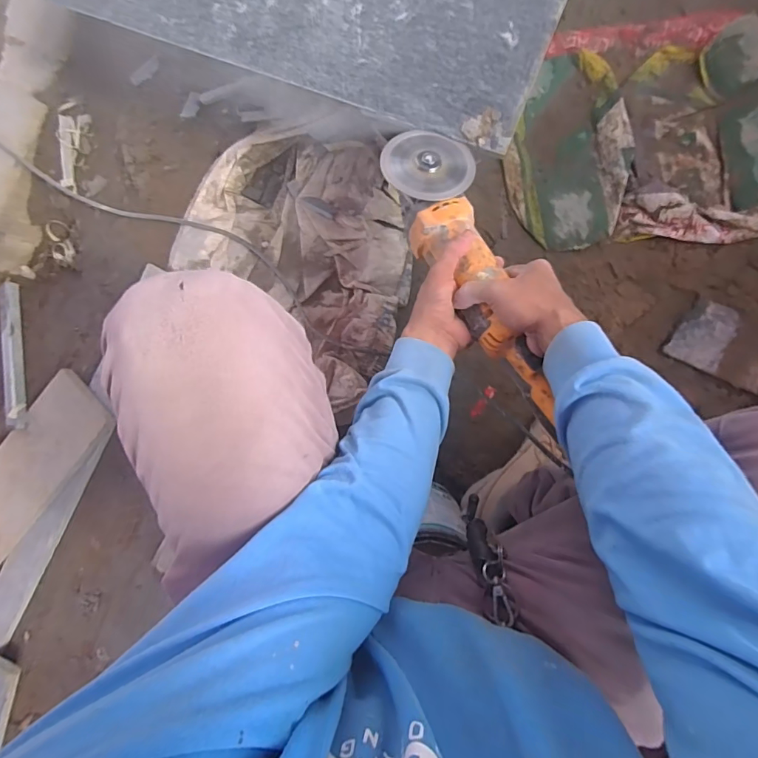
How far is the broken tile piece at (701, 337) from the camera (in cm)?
66.8
